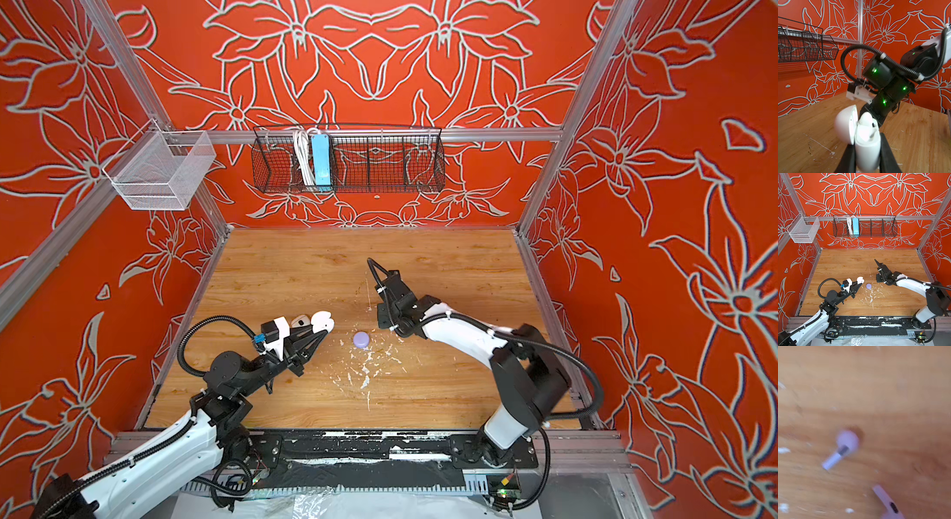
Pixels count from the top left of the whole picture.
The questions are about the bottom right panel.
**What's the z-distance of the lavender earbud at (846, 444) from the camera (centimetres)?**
The lavender earbud at (846, 444) lies at roughly 17.6 cm from the camera.

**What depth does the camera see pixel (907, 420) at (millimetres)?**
From where the picture was taken, pixel (907, 420) is about 200 mm away.

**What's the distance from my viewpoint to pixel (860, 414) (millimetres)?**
The depth of pixel (860, 414) is 197 mm.

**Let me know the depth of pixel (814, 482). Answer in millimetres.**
Pixel (814, 482) is at a depth of 178 mm.

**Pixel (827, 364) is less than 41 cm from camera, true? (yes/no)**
Yes

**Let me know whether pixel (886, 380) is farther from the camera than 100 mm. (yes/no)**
Yes

